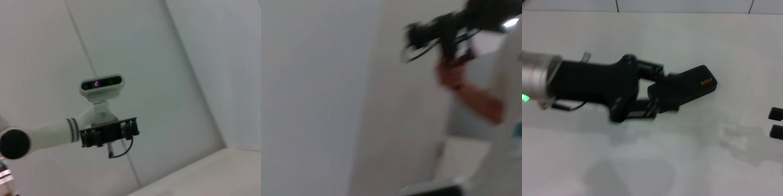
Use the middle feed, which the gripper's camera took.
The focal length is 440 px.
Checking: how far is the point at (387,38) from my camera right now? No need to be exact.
It's 72 inches away.
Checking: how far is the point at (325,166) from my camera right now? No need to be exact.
It's 32 inches away.
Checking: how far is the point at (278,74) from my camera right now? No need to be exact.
It's 32 inches away.
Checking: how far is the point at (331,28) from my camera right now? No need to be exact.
It's 33 inches away.
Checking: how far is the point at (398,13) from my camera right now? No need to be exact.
It's 76 inches away.
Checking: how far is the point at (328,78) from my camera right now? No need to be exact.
It's 32 inches away.
